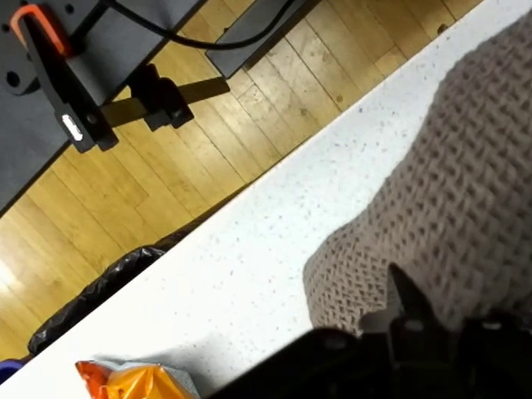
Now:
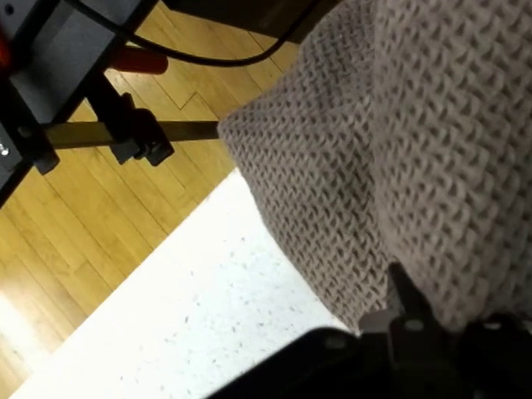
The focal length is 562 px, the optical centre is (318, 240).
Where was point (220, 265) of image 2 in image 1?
[261, 234]
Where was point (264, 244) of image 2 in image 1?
[297, 222]
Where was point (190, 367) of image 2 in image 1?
[233, 306]
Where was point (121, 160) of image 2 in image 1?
[152, 127]
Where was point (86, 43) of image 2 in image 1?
[136, 41]
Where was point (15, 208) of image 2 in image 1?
out of view
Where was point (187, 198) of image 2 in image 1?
hidden
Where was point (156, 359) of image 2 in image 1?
[205, 299]
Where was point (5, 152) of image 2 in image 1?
[79, 138]
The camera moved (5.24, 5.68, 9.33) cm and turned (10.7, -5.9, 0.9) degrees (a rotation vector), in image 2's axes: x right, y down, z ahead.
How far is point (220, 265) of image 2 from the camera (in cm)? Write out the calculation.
In image 1: (261, 234)
Lens distortion: small
With the camera's turn undone = (261, 234) rotated by (-10.7, 5.9, -0.9) degrees = (320, 340)
Disparity in x = 320 - 220 = 100 px
Pixels from centre = 320 - 318 = 2 px
Depth = (focal length · move right - pixels from centre · move ahead) / disparity = (562 · 5.24 - 2 · 9.33) / 100 = (2944.88 - 18.66) / 100 = 2926.22 / 100 = 29.3 cm
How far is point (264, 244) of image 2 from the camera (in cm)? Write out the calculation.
In image 1: (297, 222)
Lens distortion: small
With the camera's turn undone = (297, 222) rotated by (-10.7, 5.9, -0.9) degrees = (356, 328)
Disparity in x = 356 - 264 = 92 px
Pixels from centre = 356 - 318 = 38 px
Depth = (focal length · move right - pixels from centre · move ahead) / disparity = (562 · 5.24 - 38 · 9.33) / 92 = (2944.88 - 354.54) / 92 = 2590.34 / 92 = 28.2 cm
